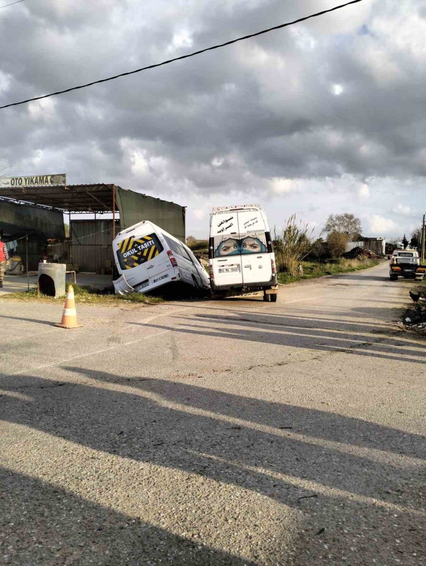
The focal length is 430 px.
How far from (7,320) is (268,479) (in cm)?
838

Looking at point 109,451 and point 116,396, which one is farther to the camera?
point 116,396

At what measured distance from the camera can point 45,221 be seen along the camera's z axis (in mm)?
27781

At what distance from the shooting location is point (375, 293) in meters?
19.4

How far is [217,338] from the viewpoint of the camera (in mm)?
8297

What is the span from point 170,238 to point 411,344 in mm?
10001

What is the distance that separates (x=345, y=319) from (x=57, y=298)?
349 inches

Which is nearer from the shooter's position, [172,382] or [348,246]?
[172,382]

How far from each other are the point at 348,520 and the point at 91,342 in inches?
232

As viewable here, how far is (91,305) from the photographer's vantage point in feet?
43.3

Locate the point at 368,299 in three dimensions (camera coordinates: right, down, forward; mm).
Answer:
(6044, 635, 16703)

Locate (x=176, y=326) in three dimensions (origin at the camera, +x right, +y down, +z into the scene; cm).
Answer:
(-81, 97, 955)

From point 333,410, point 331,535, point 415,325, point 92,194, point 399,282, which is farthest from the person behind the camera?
point 399,282

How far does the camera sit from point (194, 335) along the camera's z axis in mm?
8555

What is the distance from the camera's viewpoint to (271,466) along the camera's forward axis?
321 centimetres

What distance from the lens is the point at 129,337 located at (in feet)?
27.1

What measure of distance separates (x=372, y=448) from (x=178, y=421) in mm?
1715

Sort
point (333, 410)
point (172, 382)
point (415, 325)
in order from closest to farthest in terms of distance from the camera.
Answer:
point (333, 410) → point (172, 382) → point (415, 325)

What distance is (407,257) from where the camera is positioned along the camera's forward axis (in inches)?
1190

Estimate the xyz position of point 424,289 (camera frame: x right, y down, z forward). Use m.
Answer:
(9.56, 0.31, 19.39)

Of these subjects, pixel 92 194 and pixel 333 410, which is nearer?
pixel 333 410

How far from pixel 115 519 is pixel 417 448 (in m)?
2.51

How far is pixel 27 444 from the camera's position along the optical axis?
11.6 ft
